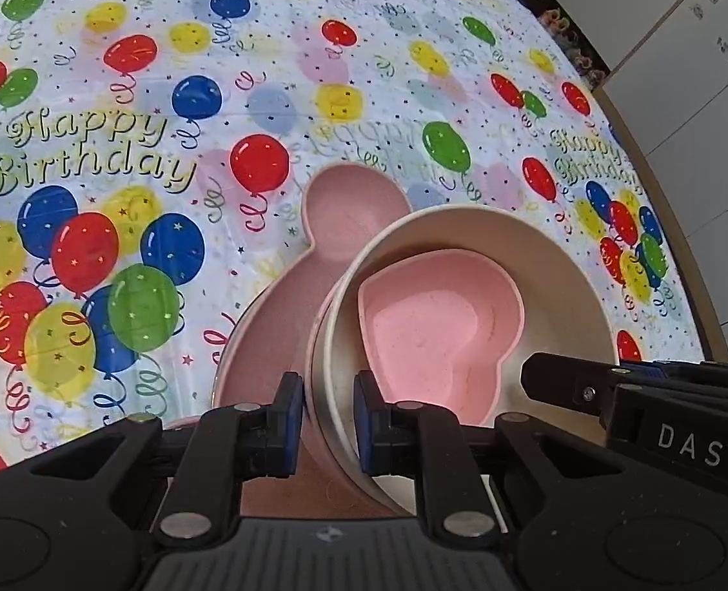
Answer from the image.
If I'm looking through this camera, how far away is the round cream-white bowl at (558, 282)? It's roughly 0.18 metres from the lens.
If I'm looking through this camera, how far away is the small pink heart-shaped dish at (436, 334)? It's roughly 0.19 metres from the lens.
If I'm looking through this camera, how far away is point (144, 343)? It's roughly 0.26 metres from the lens.
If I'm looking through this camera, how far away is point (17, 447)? It's roughly 0.21 metres from the lens.
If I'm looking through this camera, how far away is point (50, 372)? It's roughly 0.23 metres from the lens.
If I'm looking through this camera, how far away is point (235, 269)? It's roughly 0.30 metres from the lens.
